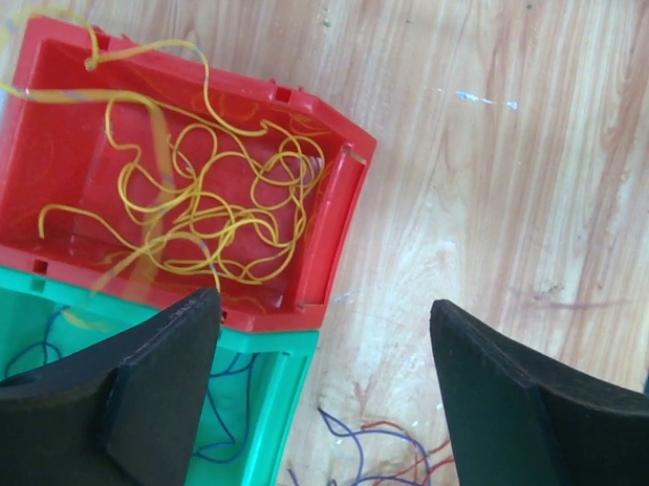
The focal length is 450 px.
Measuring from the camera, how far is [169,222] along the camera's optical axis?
0.291 meters

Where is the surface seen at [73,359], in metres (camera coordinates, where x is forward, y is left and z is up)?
(0.088, 0.049, -0.023)

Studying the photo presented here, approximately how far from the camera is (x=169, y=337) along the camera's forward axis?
10.2 centimetres

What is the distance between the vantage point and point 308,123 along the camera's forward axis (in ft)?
0.777

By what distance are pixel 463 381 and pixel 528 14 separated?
28.4 centimetres

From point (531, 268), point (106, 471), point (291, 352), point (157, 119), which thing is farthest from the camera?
point (531, 268)

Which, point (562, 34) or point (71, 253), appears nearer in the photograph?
point (71, 253)

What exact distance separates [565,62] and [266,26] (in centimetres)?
20.1

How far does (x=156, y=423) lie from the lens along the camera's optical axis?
96 mm

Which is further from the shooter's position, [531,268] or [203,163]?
[531,268]

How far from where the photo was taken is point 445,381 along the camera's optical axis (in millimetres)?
126

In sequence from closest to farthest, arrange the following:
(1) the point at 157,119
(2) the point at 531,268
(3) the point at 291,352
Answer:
(3) the point at 291,352 < (1) the point at 157,119 < (2) the point at 531,268

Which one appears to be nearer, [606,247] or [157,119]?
[157,119]

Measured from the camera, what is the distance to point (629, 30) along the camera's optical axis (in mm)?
304

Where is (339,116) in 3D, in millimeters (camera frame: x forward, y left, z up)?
(238, -8, 66)

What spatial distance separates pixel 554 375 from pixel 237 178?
24.1cm

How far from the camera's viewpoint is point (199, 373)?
5.02 inches

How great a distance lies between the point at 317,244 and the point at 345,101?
103mm

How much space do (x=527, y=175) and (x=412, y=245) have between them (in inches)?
3.65

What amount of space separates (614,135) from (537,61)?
0.246 feet

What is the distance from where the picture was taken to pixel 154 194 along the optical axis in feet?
0.953

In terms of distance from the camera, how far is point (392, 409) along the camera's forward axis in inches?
12.44

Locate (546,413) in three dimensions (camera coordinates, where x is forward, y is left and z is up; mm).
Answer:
(70, -35, -27)
